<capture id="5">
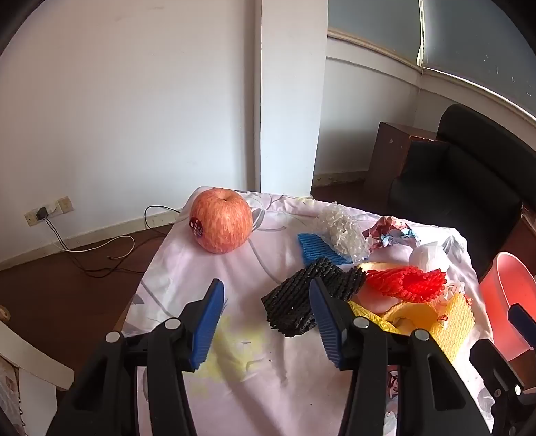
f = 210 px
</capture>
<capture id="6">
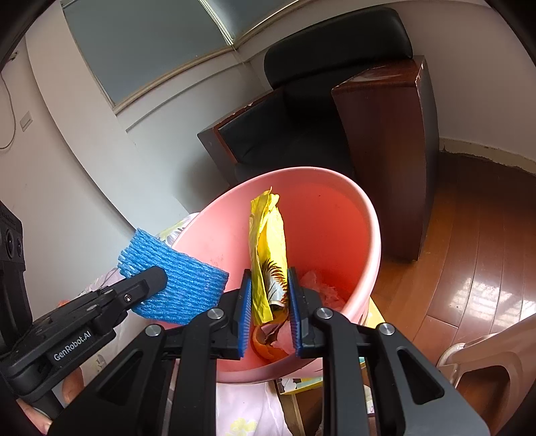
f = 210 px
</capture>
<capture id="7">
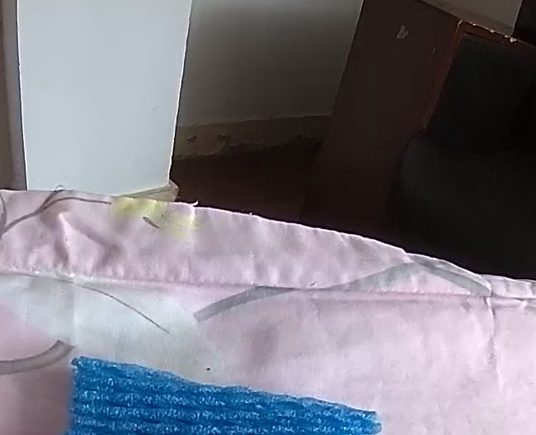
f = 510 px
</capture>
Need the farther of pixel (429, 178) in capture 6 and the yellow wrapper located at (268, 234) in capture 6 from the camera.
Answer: pixel (429, 178) in capture 6
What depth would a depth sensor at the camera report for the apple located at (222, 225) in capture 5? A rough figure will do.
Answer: 238 millimeters
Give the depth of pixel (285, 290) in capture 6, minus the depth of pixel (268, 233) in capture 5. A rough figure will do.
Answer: -199 millimeters
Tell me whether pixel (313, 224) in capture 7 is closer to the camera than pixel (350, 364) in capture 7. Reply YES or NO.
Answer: NO
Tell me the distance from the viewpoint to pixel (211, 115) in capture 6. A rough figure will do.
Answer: 1212 millimeters
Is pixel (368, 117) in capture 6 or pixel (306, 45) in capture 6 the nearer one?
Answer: pixel (368, 117) in capture 6
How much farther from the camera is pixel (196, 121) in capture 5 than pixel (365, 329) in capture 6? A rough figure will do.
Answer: 731 millimeters
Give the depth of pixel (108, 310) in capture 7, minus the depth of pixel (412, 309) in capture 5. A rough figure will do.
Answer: -30 millimeters
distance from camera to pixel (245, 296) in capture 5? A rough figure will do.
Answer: 224 millimeters
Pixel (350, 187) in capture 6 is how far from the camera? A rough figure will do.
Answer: 163 millimeters
